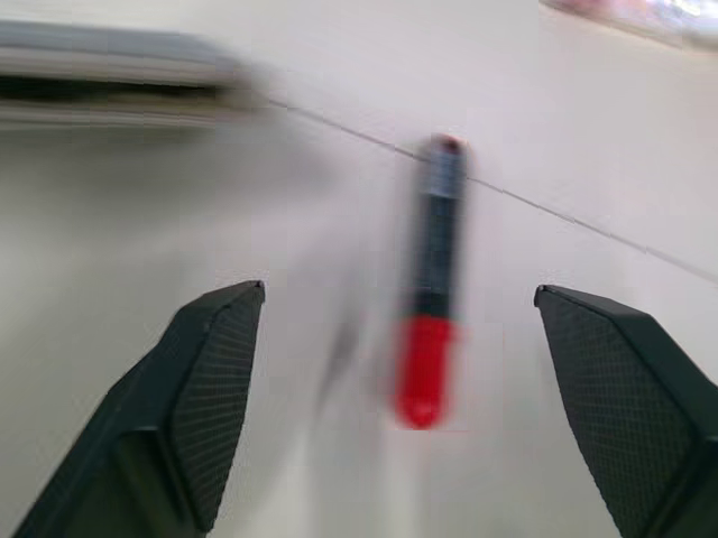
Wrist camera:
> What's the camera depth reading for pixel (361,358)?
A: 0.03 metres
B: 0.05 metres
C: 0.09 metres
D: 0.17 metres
D
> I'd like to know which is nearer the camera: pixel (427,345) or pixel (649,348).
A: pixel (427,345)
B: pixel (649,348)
B
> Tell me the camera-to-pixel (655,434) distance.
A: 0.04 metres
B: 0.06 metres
B
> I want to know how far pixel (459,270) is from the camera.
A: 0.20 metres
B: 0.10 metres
A
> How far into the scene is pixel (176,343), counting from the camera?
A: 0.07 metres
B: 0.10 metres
A
